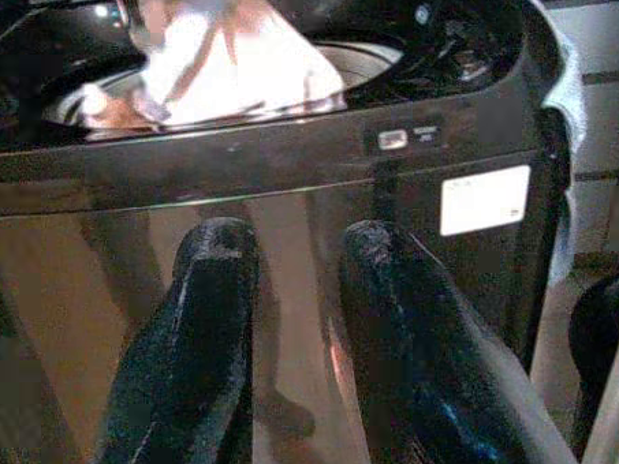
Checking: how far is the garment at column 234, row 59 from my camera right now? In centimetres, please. About 43.5 cm from the camera.
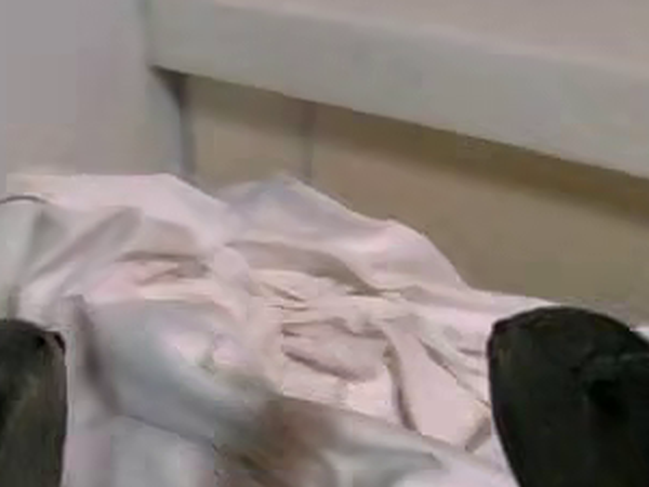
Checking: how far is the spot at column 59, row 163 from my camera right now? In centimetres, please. About 31.8 cm from the camera.
